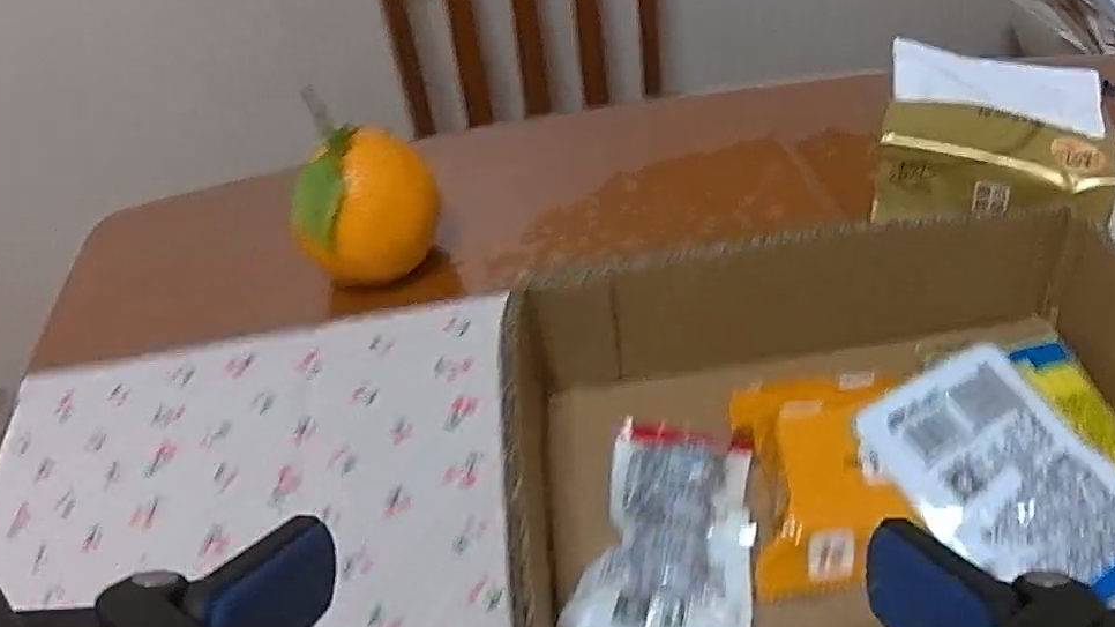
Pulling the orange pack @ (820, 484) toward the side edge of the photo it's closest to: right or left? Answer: right
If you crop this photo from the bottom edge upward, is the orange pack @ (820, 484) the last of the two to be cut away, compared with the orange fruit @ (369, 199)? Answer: no
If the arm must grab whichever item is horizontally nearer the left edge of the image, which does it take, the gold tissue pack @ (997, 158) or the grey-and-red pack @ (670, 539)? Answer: the grey-and-red pack
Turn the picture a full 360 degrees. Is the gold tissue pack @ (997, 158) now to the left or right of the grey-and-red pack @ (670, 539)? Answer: right
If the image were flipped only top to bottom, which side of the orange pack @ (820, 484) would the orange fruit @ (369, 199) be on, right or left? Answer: left
